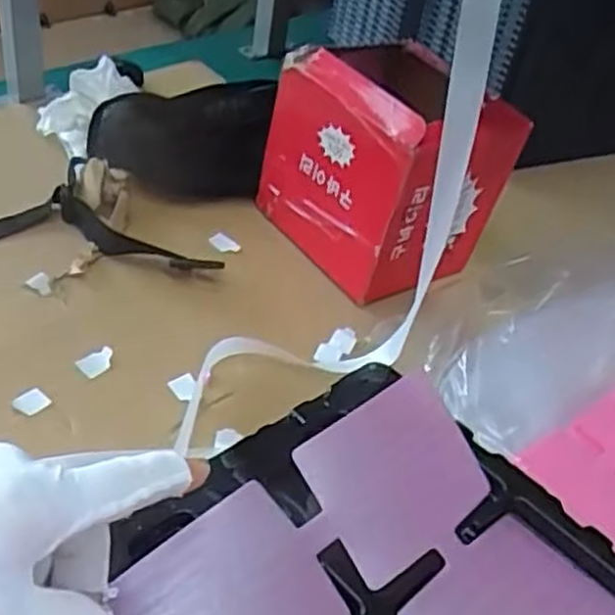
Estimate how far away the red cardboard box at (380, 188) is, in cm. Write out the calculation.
Edges: (263, 156), (520, 156)
Real span ≈ 20.6 cm
Span in pixels = 520 − 263 = 257 px
Focal length ≈ 780 px
Depth = focal length × real span ÷ span in pixels = 780 × 20.6 ÷ 257 = 62.5 cm
